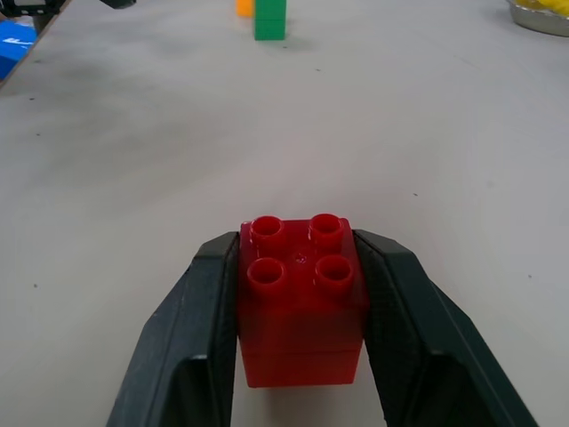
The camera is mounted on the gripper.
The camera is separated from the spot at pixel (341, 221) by 4 inches.
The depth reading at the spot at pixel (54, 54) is 12 inches.
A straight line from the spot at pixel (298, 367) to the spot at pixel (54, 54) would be 14 inches long.
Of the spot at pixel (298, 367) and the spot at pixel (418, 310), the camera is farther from the spot at pixel (298, 367).
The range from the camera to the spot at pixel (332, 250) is 3 inches.
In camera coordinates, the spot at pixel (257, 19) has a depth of 13 inches.
